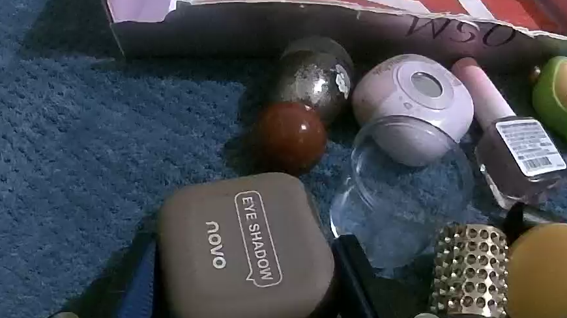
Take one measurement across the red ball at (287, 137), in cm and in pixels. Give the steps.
Actual span ≈ 2.6 cm
Edges: (252, 131), (326, 144)
Span in pixels = √((326 - 252)² + (144 - 131)²) = 75 px
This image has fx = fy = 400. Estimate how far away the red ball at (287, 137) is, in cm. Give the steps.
Distance from the camera = focal length × actual span / span in pixels = 400 × 2.6 / 75 = 13.9 cm
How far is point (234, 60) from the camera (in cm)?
18.3
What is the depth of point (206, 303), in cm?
9.8
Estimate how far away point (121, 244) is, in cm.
12.6
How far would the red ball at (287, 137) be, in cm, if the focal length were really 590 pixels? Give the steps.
Distance from the camera = focal length × actual span / span in pixels = 590 × 2.6 / 75 = 20.5 cm
